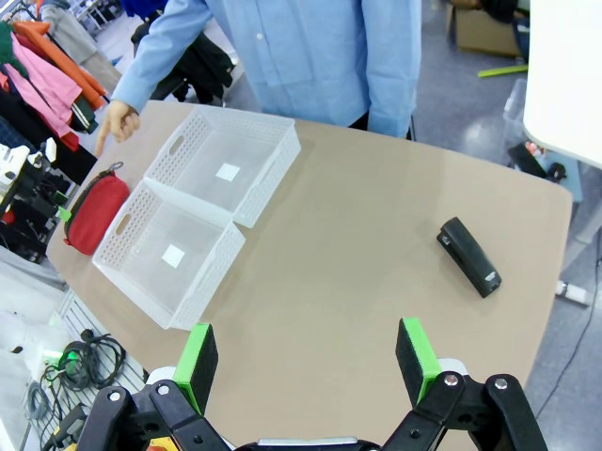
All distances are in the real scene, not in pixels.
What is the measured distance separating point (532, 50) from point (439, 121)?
1.108 metres

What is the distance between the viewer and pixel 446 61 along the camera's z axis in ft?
6.127

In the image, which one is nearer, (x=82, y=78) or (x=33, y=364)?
(x=33, y=364)

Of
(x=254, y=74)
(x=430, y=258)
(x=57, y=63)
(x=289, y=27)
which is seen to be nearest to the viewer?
(x=430, y=258)

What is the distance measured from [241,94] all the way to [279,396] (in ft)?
7.537

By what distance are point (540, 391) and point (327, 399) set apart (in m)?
1.077

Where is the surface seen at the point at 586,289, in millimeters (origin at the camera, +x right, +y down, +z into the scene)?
(1186, 243, 1050)

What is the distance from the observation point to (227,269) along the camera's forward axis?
1.935ft

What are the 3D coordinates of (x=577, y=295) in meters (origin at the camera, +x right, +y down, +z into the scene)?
(1.102, 0.256, 1.031)

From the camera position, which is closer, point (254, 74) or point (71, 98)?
point (254, 74)

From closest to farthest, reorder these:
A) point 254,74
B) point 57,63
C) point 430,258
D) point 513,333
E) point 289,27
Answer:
point 513,333 < point 430,258 < point 289,27 < point 254,74 < point 57,63

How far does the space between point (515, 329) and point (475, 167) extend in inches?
10.81

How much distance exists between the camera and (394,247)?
0.513m

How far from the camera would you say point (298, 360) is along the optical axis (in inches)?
19.14

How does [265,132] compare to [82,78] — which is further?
[82,78]

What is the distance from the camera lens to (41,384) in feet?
2.440

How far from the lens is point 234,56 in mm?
2634

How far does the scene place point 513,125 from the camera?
1.350m

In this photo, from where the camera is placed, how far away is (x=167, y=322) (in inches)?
20.62

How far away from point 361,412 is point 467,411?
1.257 feet

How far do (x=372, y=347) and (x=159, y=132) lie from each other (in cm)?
78.7

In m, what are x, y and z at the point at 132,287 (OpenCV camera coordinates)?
(-0.334, 0.112, 0.613)

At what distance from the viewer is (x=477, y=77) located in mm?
1723
